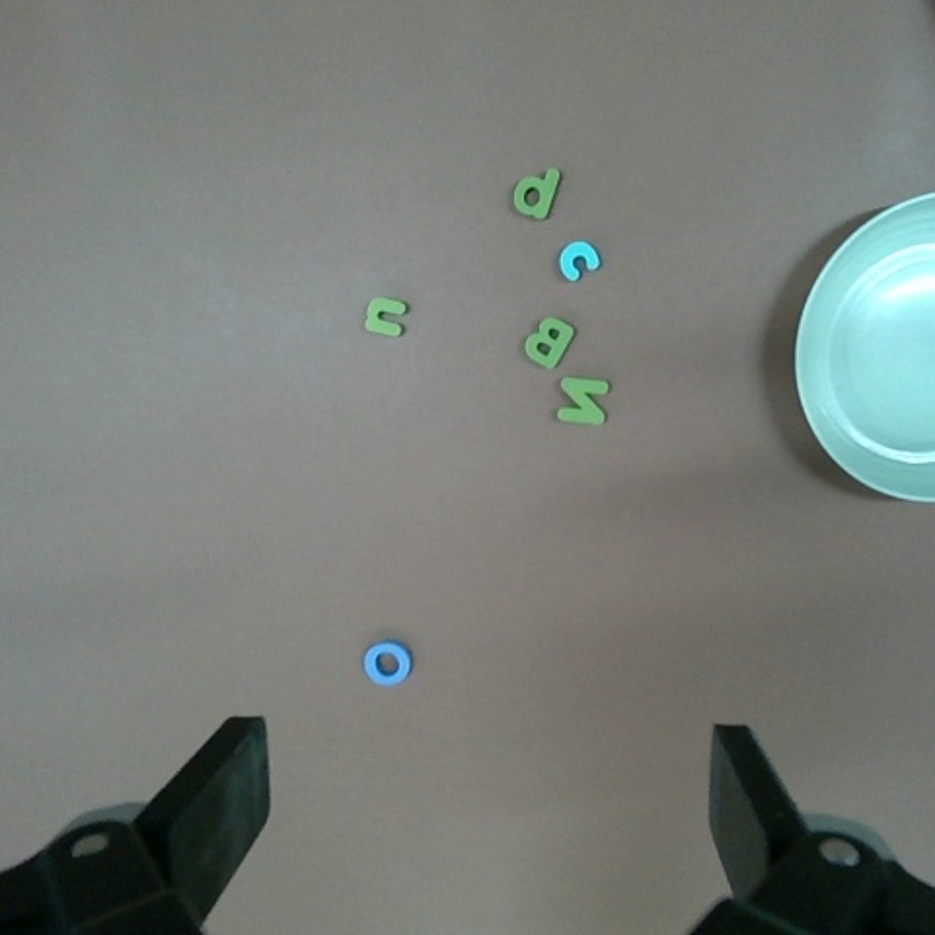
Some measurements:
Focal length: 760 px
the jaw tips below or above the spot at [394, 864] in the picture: Above.
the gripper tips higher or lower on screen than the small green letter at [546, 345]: Lower.
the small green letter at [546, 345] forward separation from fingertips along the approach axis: 35.3 centimetres.
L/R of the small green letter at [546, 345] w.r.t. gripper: Right.
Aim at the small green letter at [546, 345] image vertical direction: Up.
